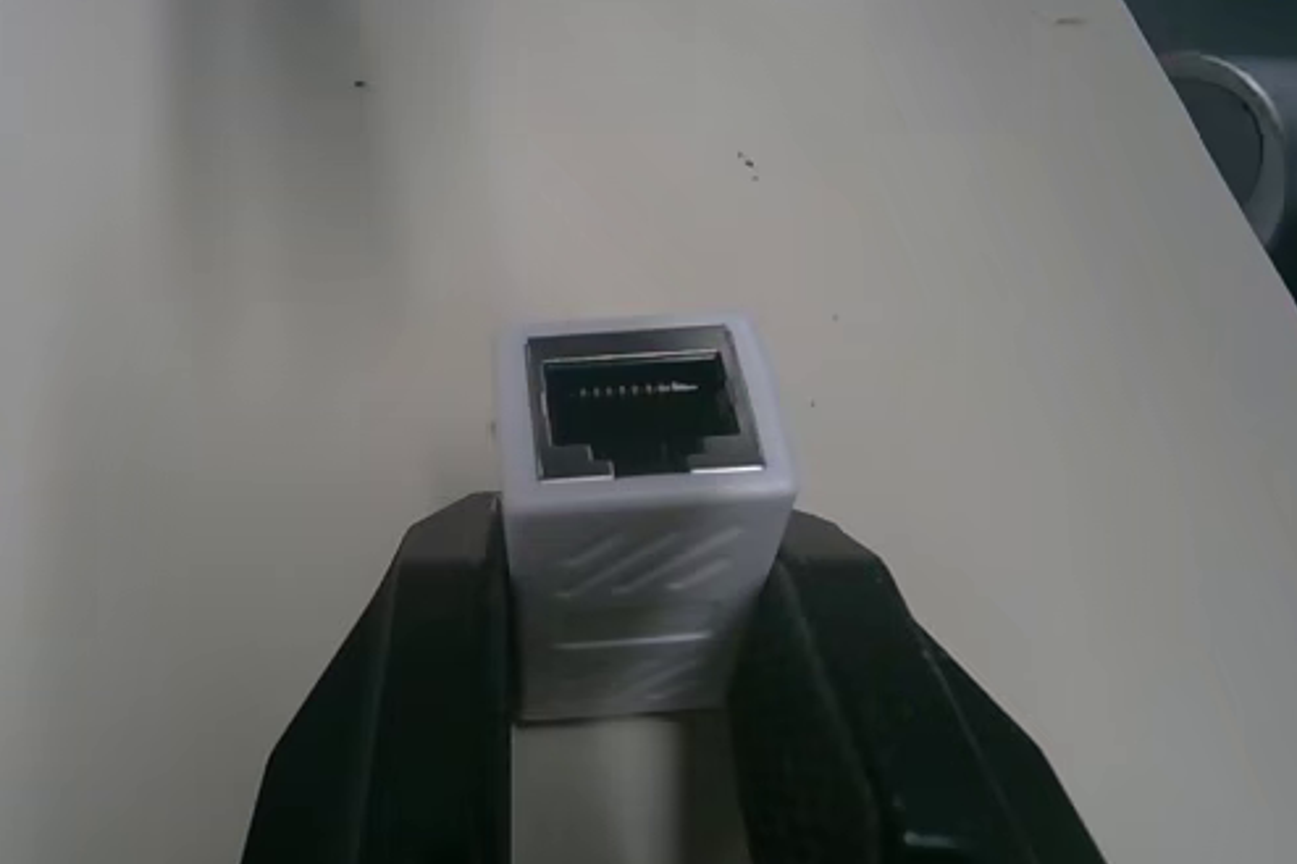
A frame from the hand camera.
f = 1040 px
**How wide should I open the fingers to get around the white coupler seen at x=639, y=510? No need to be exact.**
2 centimetres.

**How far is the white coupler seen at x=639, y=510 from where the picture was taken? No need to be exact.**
7 centimetres.

